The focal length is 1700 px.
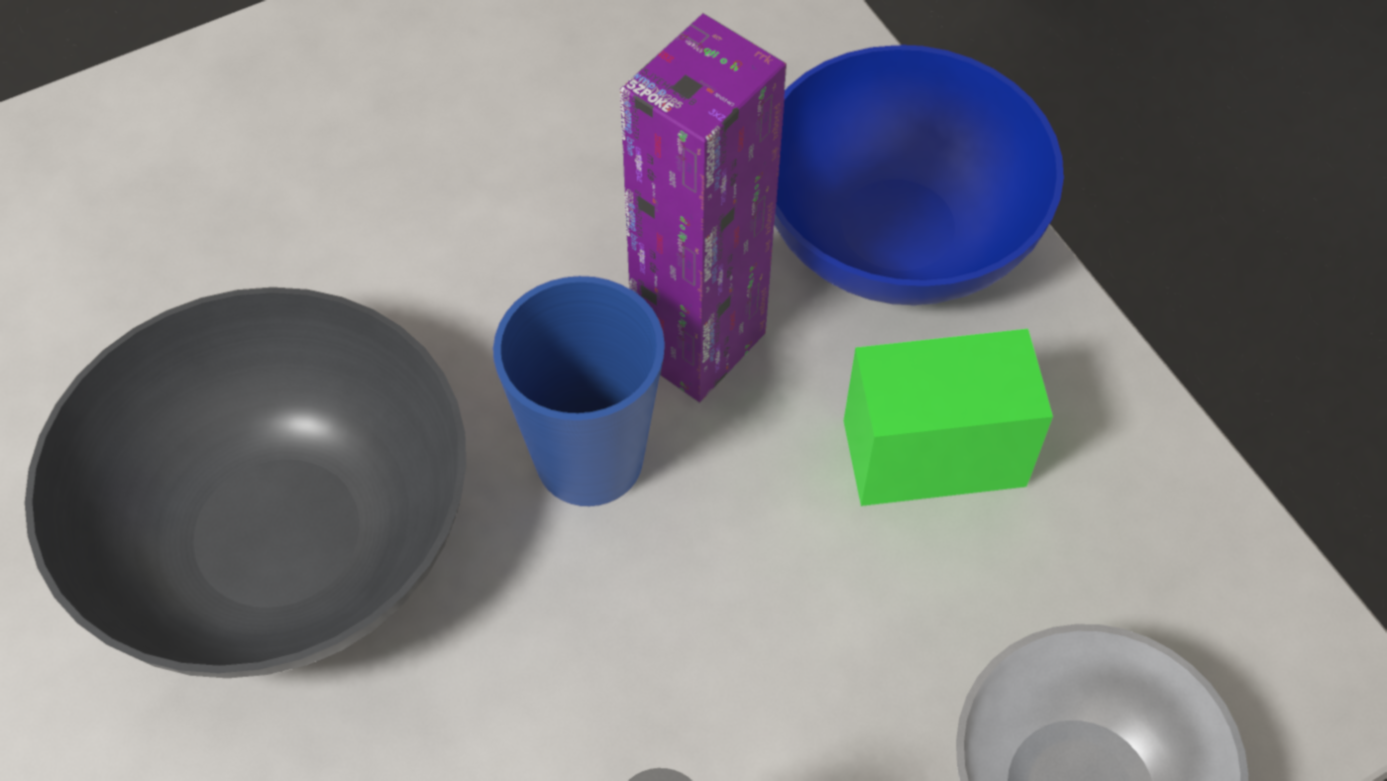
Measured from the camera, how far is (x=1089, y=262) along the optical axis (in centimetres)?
183.6

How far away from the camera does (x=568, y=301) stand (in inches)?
27.55

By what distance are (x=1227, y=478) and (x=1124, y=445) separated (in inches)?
1.83

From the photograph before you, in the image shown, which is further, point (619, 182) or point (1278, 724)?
point (619, 182)

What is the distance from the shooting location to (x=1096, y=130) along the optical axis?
75.99 inches

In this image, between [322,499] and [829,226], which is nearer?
[322,499]

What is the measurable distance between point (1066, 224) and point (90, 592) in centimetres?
137.3

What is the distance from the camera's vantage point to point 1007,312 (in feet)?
2.61

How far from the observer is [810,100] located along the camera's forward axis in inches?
31.98

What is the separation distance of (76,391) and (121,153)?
18.5cm

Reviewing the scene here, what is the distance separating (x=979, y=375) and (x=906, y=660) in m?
0.12

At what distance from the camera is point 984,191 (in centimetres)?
82.0

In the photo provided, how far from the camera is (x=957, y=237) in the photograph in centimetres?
81.3

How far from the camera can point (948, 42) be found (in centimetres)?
199.7

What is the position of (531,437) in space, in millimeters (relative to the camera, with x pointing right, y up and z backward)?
(-66, -19, -693)

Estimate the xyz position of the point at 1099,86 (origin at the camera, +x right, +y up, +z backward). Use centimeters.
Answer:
(46.8, 35.0, -196.3)

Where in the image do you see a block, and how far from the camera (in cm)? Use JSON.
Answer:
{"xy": [945, 416], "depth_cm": 69.5}

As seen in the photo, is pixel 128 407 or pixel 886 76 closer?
pixel 128 407
